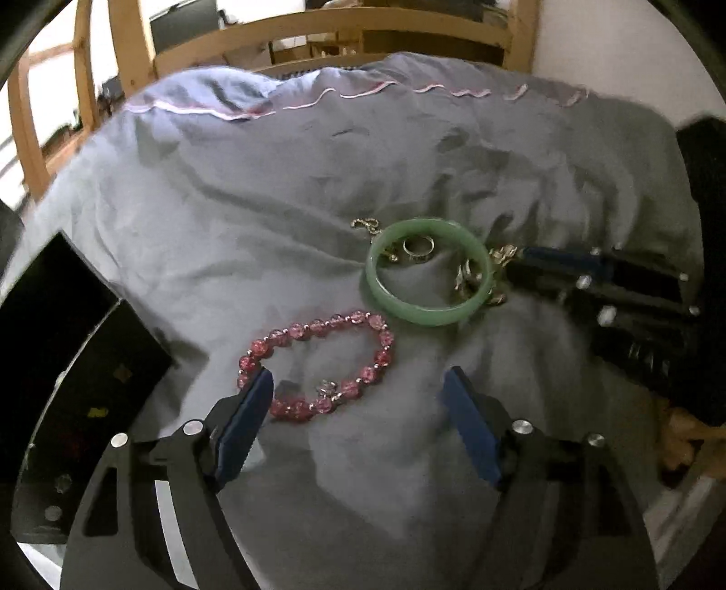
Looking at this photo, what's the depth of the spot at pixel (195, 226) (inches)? 7.0 in
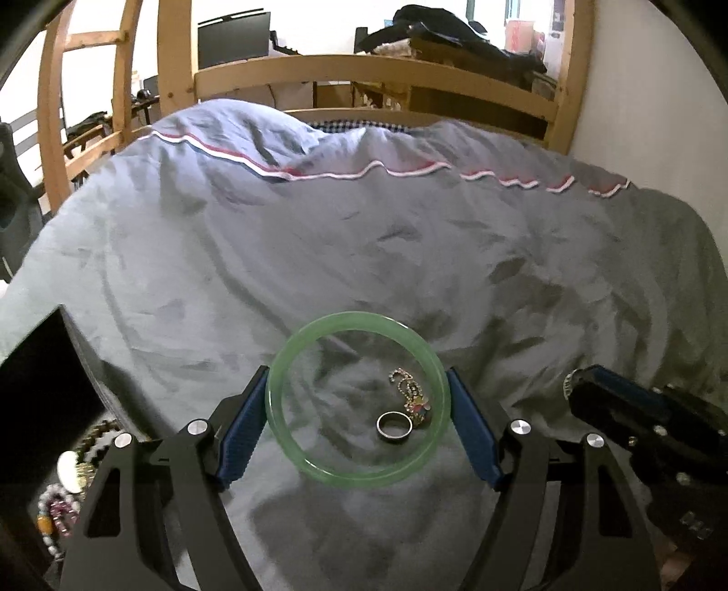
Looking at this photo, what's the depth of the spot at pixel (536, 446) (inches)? 2.4 in
